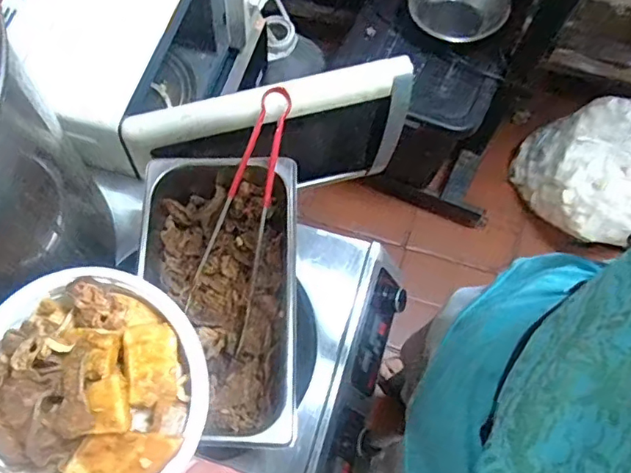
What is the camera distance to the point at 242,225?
26.34 inches

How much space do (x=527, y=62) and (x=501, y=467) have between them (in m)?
1.515

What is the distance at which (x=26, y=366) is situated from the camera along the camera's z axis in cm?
33.1

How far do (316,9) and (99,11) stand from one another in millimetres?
969

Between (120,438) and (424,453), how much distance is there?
1.121ft

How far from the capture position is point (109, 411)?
1.079ft

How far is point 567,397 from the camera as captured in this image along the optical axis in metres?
0.339

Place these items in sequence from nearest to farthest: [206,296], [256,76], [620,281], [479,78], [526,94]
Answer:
[620,281] < [206,296] < [256,76] < [479,78] < [526,94]

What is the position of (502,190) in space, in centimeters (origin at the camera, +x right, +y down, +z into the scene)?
(53.3, -12.5, 174.5)

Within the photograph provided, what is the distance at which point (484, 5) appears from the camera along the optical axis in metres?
1.494

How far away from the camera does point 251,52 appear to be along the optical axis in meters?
1.041

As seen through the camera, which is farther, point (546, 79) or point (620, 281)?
point (546, 79)

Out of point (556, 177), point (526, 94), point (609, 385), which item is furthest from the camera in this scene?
point (526, 94)

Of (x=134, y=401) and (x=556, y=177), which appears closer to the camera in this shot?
(x=134, y=401)

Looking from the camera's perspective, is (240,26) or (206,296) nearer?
(206,296)

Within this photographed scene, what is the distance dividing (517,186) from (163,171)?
1.319m

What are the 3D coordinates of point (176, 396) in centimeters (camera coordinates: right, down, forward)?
(-9.6, 11.1, 36.4)

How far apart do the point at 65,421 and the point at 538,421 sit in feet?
0.978

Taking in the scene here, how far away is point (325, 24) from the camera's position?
1.806 m

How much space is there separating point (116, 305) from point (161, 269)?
0.268 metres

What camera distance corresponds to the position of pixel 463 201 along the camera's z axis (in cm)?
169.3

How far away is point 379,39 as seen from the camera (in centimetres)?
146.9

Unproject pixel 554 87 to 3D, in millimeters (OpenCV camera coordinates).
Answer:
(669, -419, 1764)
